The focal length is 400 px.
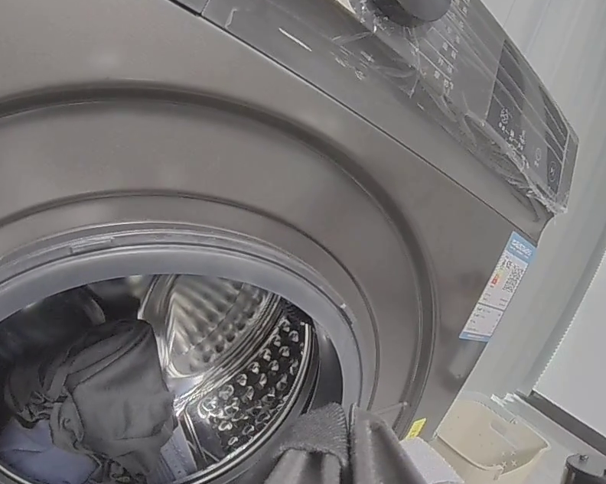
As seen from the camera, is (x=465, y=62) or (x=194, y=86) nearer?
(x=194, y=86)

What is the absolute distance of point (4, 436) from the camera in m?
0.33

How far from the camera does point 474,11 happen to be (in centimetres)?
22.8

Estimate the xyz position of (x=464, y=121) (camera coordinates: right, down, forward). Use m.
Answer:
(0.106, -0.079, 0.242)

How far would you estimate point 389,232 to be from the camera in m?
0.27

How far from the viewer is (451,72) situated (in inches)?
8.76

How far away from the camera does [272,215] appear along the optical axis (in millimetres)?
223

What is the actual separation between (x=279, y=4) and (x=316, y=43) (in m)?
0.03

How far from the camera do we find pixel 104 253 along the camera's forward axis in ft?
0.58

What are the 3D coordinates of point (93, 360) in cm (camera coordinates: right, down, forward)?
(-23.0, 13.2, 40.8)

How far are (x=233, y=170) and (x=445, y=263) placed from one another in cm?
18.4

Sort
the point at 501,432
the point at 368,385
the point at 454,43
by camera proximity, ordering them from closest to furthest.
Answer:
the point at 454,43, the point at 368,385, the point at 501,432

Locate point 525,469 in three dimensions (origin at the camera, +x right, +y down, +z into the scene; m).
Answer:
(0.491, 0.532, 0.761)

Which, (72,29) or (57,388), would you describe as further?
(57,388)

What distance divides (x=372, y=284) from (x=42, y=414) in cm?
34.9

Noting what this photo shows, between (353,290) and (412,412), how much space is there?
0.572 ft

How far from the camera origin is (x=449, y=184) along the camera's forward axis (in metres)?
0.27

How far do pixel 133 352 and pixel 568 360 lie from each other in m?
2.40

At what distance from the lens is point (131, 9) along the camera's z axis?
140 mm

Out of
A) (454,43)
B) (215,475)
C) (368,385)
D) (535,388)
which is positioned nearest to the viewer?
(454,43)

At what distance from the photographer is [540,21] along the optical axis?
1021 millimetres

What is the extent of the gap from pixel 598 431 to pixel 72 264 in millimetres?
2584
